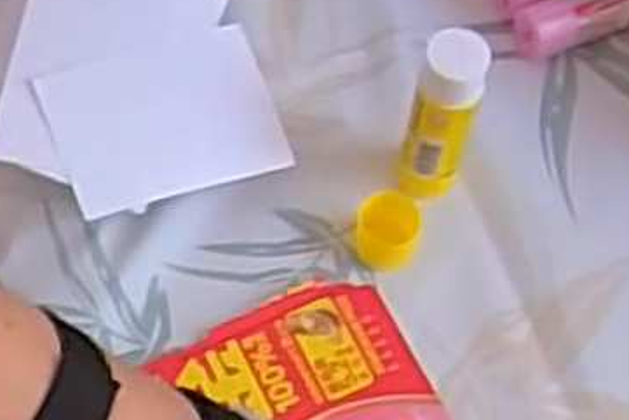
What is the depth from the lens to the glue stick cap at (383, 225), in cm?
62.2
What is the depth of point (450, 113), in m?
0.591
